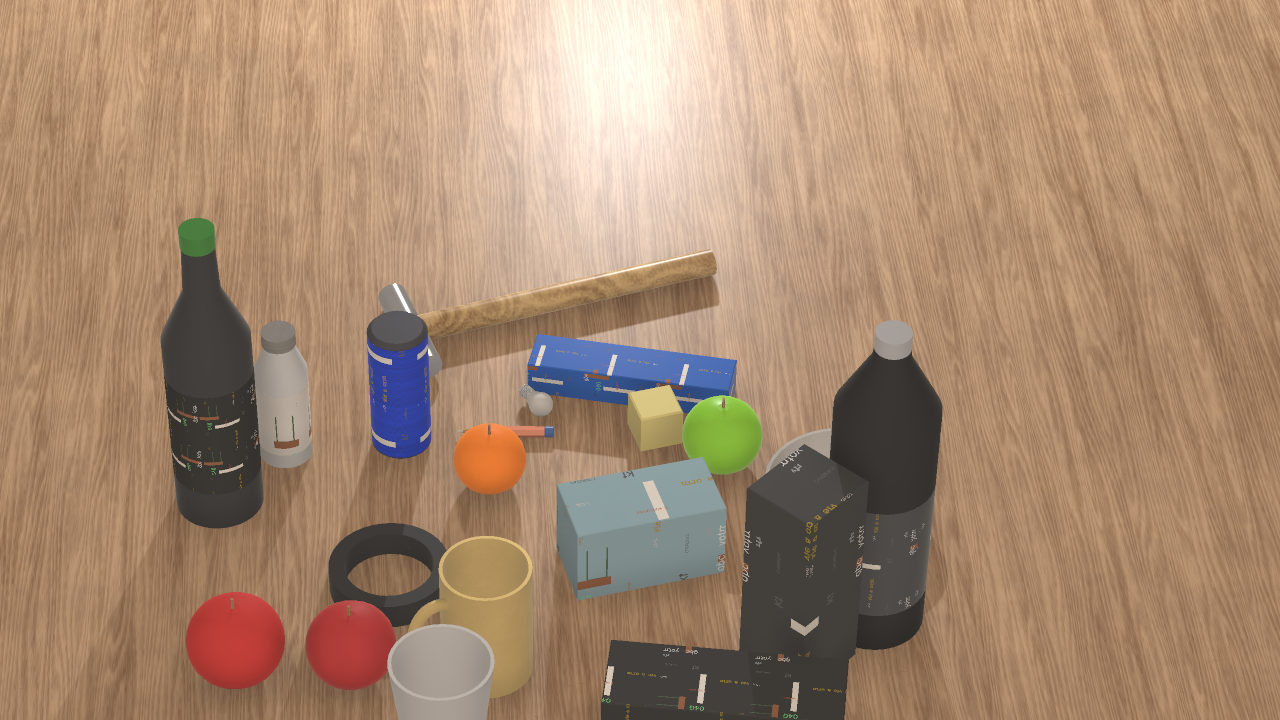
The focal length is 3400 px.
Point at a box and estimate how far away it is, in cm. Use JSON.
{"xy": [803, 558], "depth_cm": 270.4}
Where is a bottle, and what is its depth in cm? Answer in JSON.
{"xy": [898, 476], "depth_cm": 272.3}
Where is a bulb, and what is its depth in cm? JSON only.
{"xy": [537, 400], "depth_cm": 305.5}
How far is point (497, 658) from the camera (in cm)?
277.2
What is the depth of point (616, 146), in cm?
338.0
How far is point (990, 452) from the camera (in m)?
3.041
